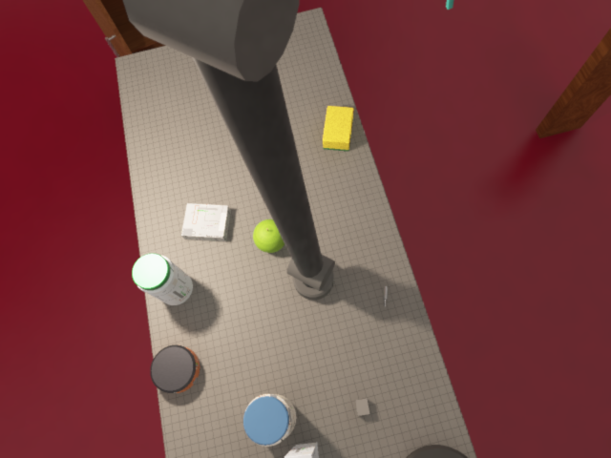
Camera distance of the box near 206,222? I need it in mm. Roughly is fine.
944 mm
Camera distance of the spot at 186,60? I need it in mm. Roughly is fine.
1126 mm
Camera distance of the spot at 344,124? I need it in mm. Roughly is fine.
991 mm
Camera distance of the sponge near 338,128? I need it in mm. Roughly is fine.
988 mm
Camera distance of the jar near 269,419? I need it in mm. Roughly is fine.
728 mm
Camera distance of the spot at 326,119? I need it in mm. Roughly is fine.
999 mm
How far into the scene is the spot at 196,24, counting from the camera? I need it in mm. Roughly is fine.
212 mm
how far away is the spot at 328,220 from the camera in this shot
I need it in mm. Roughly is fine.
958 mm
